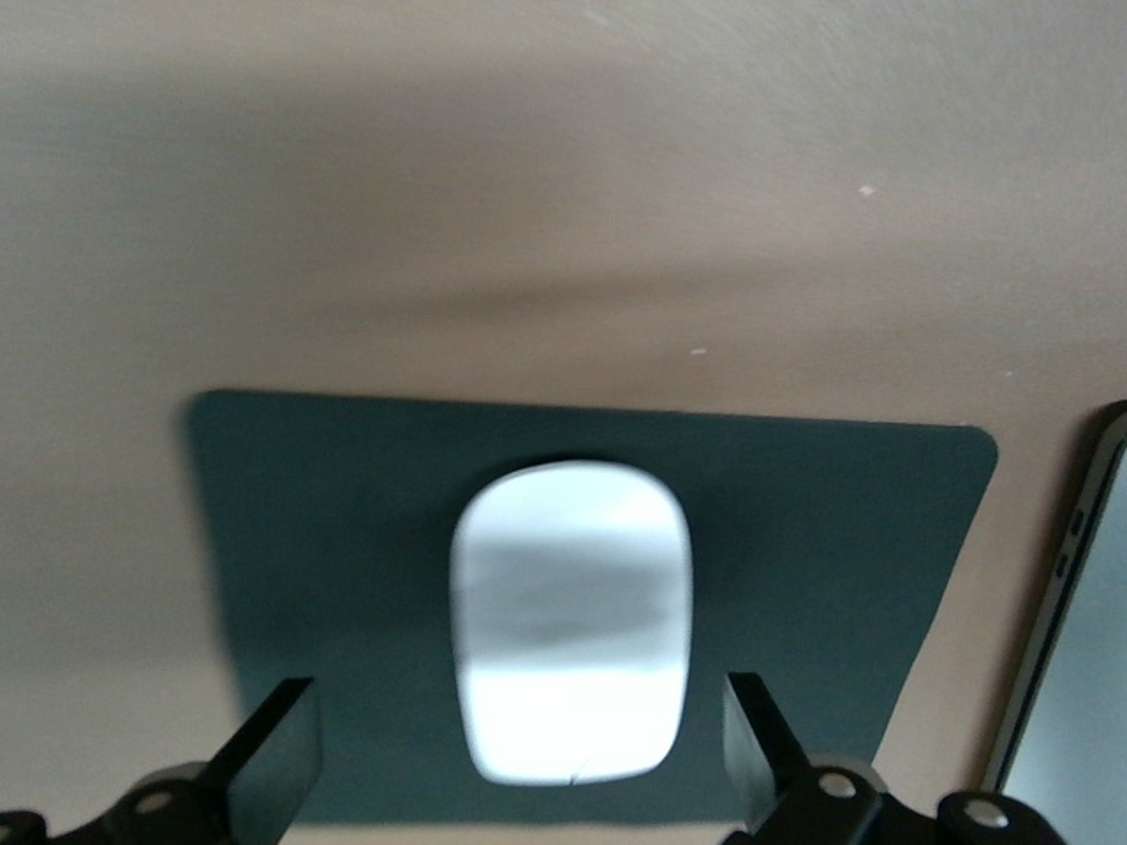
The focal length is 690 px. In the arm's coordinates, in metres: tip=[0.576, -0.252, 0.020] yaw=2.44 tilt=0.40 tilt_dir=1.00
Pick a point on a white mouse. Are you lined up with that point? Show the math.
White mouse: pixel (567, 617)
Going straight down, the gripper lands at: (525, 642)
Offset right in the picture ~ 0.011 m
Offset up in the picture ~ 0.007 m
Picture right, in the arm's axes = (cos(yaw), sin(yaw)) = (cos(2.44), sin(2.44)) = (-0.764, 0.645)
Picture up, in the arm's axes = (-sin(yaw), cos(yaw)) = (-0.645, -0.764)
Move = offset right * picture right + offset up * picture up = 0.011 * (-0.764, 0.645) + 0.007 * (-0.645, -0.764) = (-0.013, 0.002) m
New position = tip + move = (0.576, -0.252) + (-0.013, 0.002) = (0.563, -0.250) m
Distance to move = sqrt((-0.013)**2 + 0.002**2) = 0.013 m
Lined up (within 0.02 m)? 0.013 < 0.02, so yes
